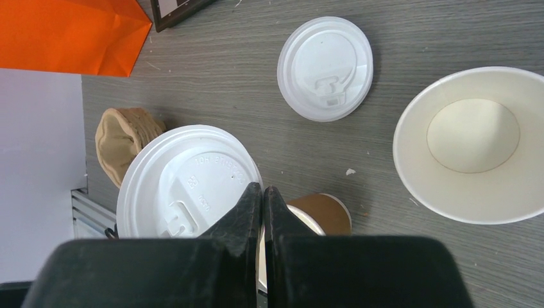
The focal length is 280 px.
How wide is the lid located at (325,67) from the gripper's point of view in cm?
9.1 cm.
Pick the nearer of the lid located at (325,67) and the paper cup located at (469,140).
The paper cup.
